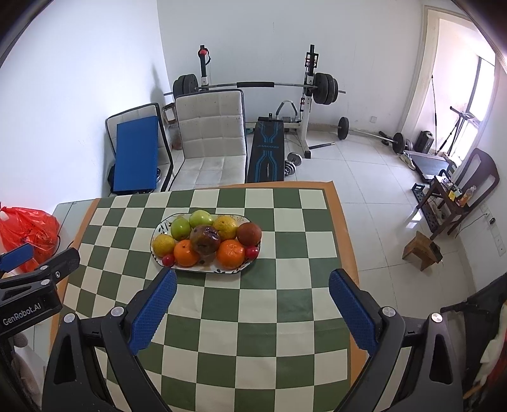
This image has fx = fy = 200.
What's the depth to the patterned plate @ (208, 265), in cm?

43.6 centimeters.

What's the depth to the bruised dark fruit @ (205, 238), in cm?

38.4 centimeters.

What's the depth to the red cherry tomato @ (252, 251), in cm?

41.6 centimeters.

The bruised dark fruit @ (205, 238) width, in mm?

62 millimeters.

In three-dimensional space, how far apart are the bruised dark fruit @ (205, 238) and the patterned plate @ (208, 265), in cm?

8.8 centimeters.

